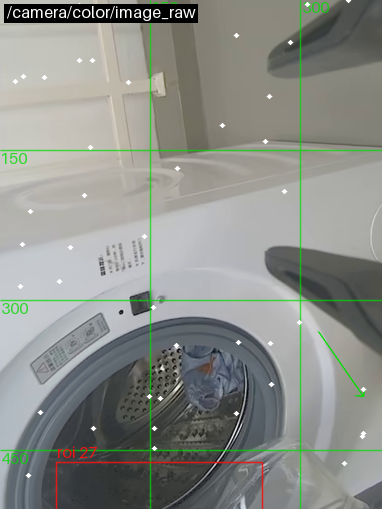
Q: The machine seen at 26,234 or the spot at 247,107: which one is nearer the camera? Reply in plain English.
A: The machine seen at 26,234, by the look of it.
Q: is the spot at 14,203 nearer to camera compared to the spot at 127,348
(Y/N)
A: N
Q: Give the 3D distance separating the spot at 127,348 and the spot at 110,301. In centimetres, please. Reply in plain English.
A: It comes to 5.9 cm.
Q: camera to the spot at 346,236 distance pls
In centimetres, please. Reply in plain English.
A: It's roughly 56.6 cm from the lens.
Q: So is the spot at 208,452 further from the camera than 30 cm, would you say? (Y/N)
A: Y
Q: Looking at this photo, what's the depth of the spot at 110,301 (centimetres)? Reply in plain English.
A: The depth is 47.9 cm.
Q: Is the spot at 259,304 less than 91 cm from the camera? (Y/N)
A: Y
